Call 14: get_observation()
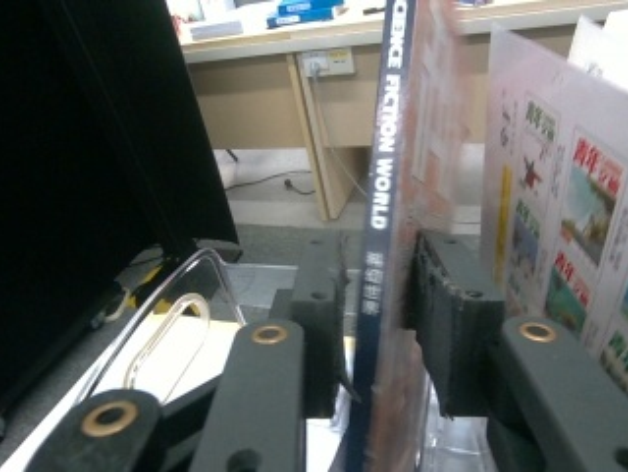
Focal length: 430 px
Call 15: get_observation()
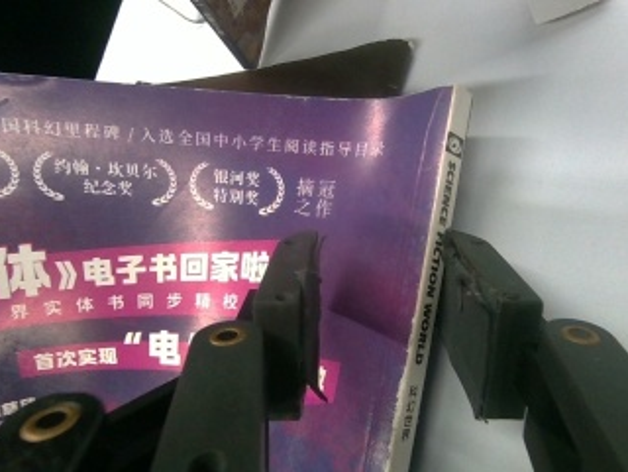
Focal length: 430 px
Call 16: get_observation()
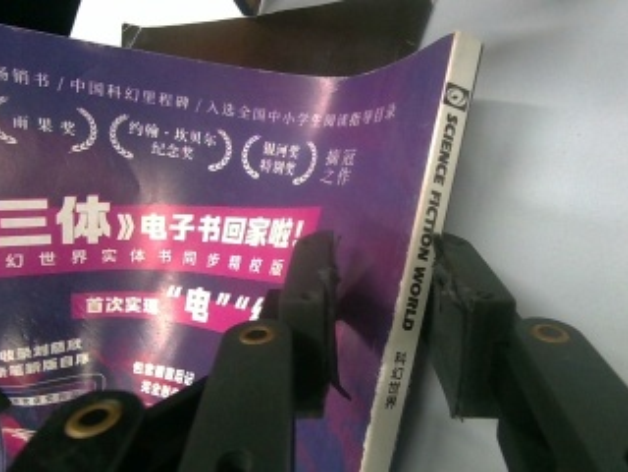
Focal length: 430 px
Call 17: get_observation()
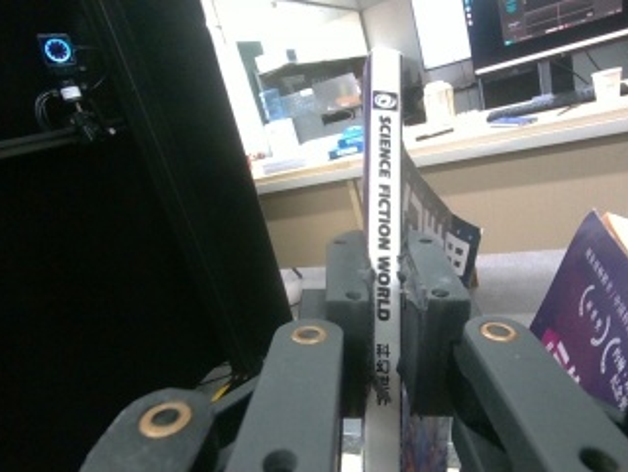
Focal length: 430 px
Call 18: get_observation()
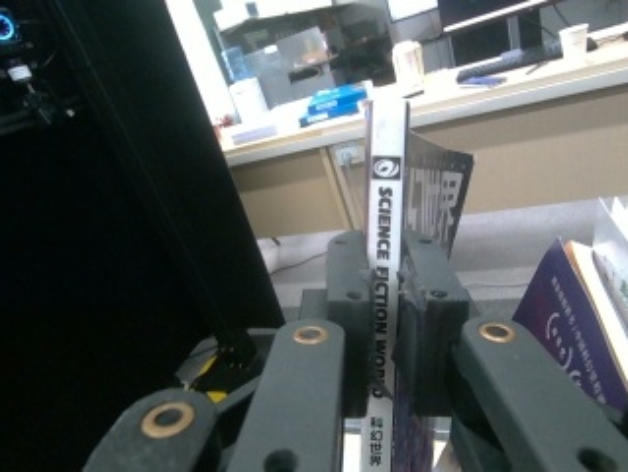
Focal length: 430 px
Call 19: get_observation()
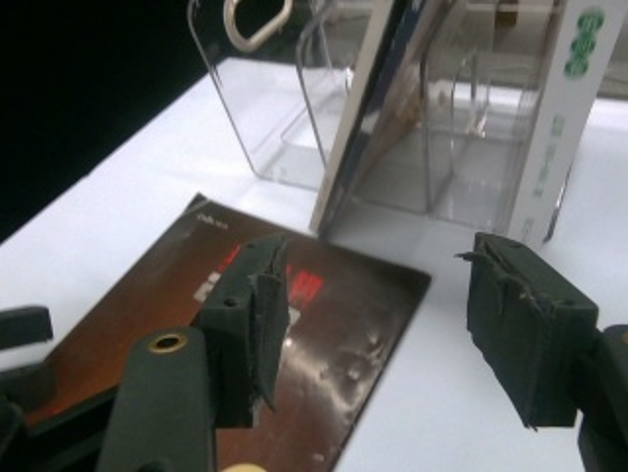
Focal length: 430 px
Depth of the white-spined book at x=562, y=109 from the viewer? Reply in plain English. Maybe 5.5 in.
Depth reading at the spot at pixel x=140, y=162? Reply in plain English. The depth is 17.0 in.
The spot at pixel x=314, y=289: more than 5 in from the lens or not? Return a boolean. True
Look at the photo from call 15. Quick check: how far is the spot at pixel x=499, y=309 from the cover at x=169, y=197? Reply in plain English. It comes to 3.8 in.
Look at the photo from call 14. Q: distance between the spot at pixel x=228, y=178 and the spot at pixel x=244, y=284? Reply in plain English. Roughly 80.8 in in a straight line.
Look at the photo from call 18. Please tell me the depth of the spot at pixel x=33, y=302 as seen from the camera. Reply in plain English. I'd estimate 44.8 in.
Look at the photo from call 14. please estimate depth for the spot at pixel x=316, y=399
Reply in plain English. It's about 3.1 in away.
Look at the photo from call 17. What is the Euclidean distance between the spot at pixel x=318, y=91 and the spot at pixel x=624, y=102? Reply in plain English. That's roughly 171.6 in.
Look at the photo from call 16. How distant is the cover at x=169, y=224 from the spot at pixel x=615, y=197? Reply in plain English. I get 4.6 in.
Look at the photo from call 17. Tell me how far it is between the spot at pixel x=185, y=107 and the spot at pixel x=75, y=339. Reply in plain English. Best guess: 27.9 in.
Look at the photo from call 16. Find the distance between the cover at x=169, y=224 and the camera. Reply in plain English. I'd say 5.2 in.
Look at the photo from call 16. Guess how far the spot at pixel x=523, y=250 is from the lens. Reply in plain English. Around 3.7 in.
